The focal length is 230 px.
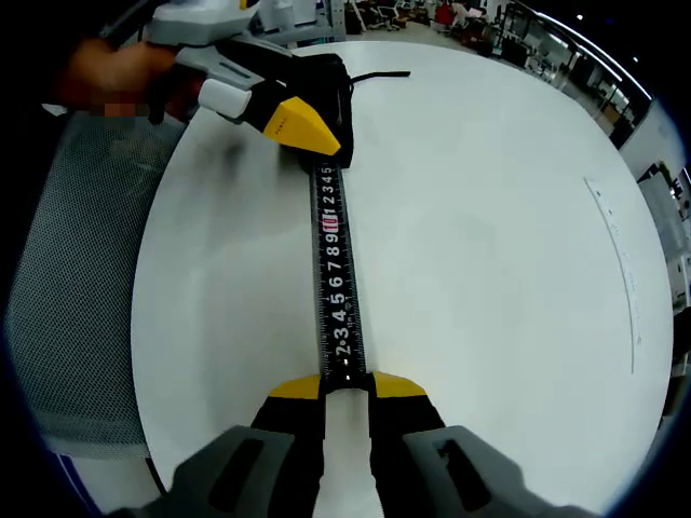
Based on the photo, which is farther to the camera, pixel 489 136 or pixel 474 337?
pixel 489 136

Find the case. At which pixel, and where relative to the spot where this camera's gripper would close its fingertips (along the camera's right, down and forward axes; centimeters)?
(317,91), offset (-2.4, -17.7, -0.9)

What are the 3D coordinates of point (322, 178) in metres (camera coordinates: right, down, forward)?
(-0.018, -0.063, 0.153)

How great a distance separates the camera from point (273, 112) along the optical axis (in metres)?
0.11

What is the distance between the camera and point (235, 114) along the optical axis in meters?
0.10

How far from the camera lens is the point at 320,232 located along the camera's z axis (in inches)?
5.36

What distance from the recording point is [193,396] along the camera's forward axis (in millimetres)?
118

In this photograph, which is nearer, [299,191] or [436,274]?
[436,274]

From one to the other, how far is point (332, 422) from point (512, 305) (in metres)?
0.14

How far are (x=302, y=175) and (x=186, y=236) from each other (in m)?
0.12

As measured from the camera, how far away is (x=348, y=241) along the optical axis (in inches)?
5.42

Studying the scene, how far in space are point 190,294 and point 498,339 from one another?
0.23m

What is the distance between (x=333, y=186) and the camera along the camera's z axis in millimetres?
151

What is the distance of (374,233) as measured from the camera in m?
0.15

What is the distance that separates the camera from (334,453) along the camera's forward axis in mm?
106

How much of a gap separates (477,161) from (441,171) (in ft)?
0.16

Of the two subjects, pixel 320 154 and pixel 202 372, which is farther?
pixel 320 154

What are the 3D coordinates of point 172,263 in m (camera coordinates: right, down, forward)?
(-0.151, -0.003, 0.154)

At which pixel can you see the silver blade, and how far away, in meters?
(336, 275), 0.128 meters
